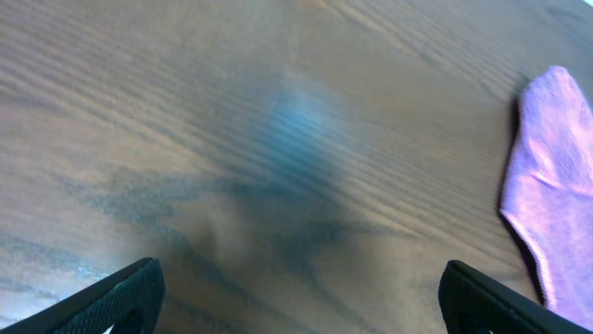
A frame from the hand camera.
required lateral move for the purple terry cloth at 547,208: Right.
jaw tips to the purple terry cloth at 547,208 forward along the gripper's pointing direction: 167 mm.
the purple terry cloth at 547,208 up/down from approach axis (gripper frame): Down: 87 mm.
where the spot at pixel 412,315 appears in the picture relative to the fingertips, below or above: Below.
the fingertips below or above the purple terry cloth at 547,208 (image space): Below.
